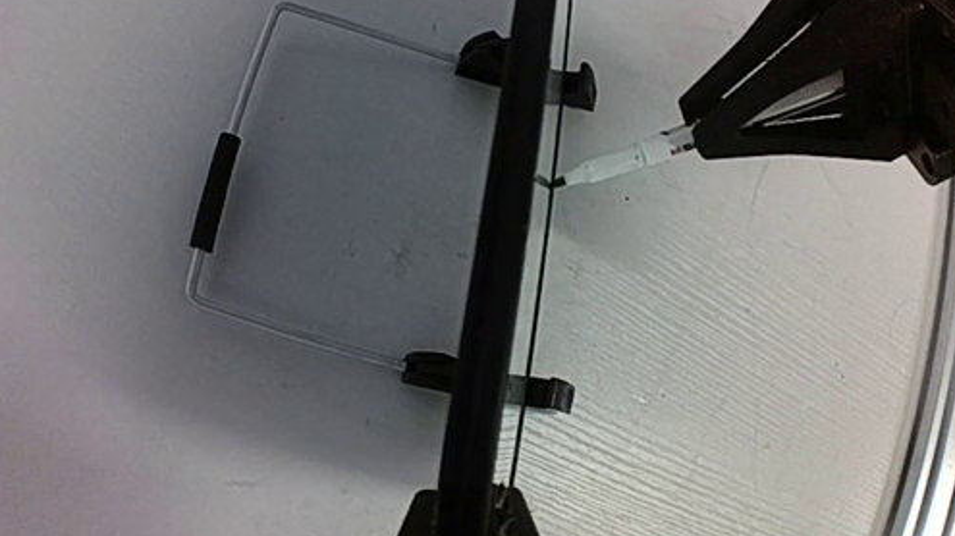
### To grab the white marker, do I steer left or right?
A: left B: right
B

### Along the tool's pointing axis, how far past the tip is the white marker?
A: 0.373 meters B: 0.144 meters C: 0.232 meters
B

